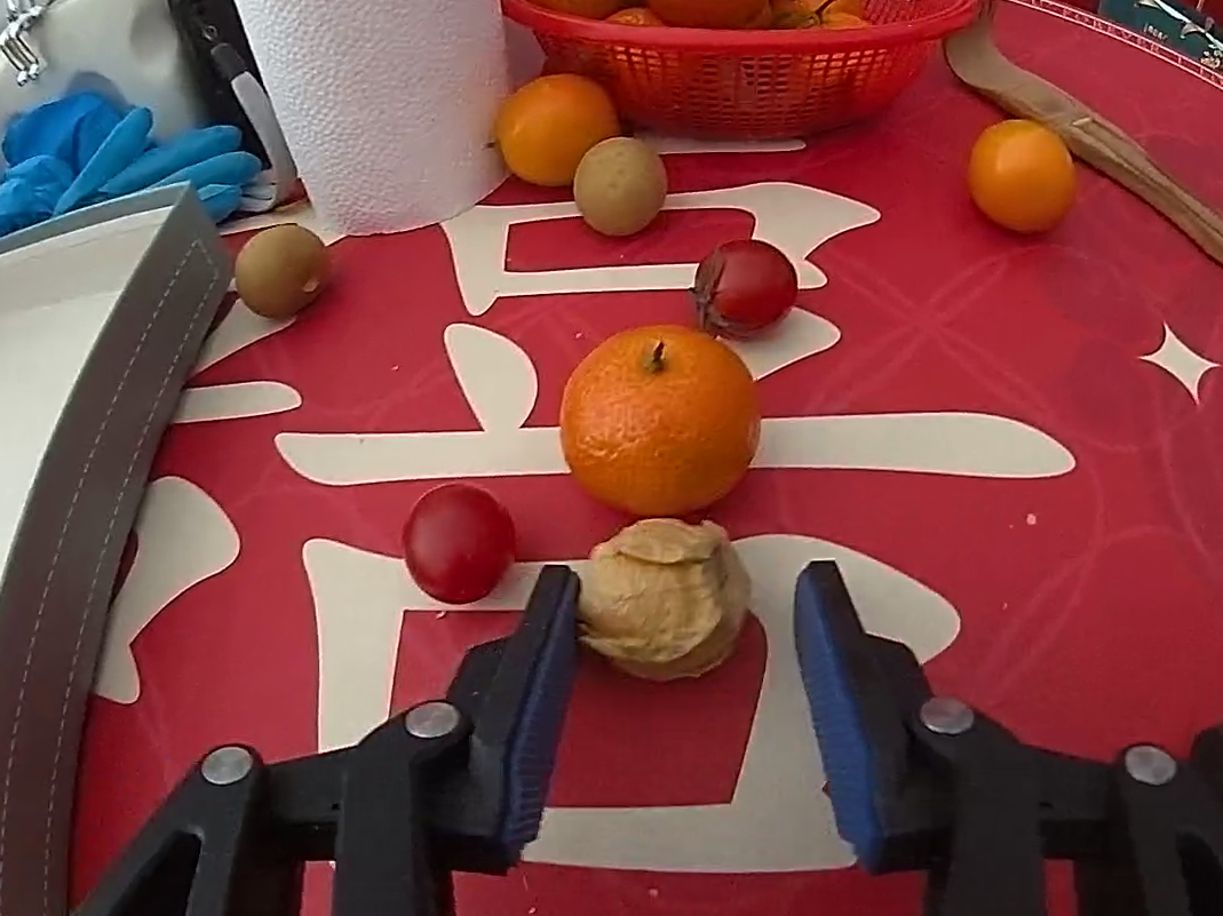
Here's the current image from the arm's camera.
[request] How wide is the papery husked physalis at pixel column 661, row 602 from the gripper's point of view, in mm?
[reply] I'd put it at 27 millimetres.
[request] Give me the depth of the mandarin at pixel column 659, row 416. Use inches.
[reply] Roughly 4.7 inches from the viewpoint.
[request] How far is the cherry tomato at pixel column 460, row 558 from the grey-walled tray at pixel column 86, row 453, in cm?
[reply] ~9.9 centimetres
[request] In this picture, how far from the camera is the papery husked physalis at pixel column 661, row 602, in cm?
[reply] About 10.6 centimetres.
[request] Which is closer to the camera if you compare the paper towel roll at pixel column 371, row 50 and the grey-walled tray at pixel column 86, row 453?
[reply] the grey-walled tray
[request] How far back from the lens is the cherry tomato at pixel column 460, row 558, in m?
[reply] The depth is 0.115 metres.
